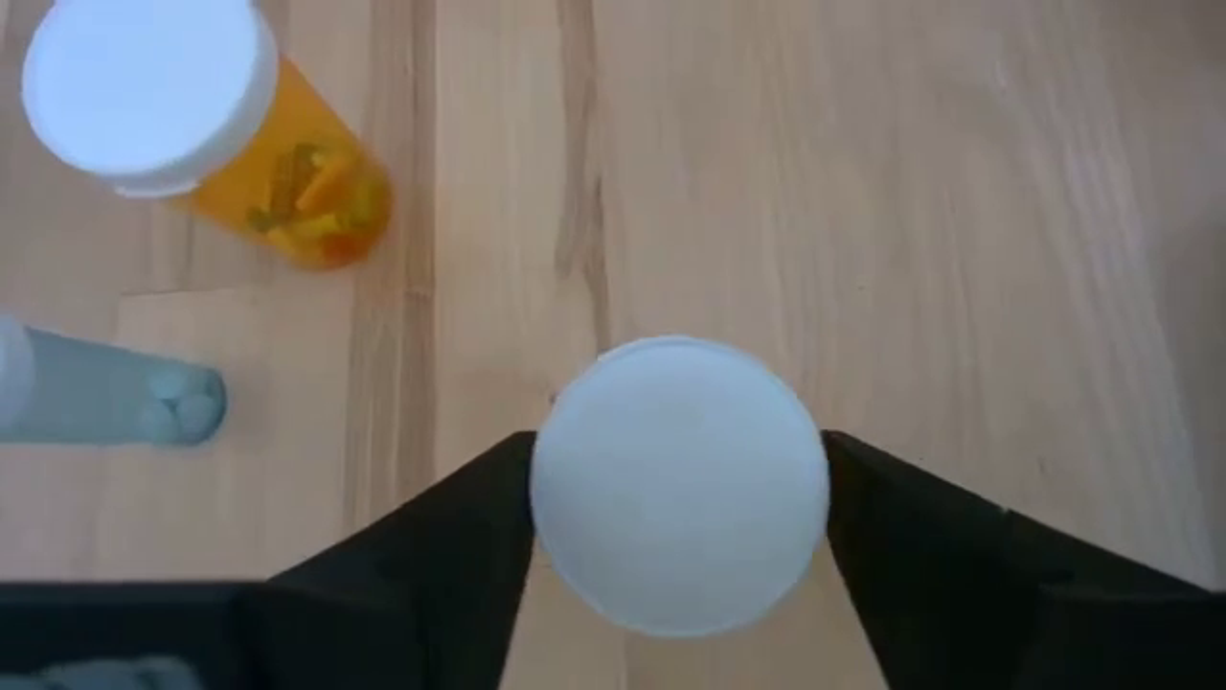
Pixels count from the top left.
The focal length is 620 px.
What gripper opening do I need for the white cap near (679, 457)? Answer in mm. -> 44
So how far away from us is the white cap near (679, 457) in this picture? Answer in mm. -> 92
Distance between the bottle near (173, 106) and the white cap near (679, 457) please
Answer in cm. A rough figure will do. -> 11
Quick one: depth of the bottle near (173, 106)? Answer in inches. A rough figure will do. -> 4
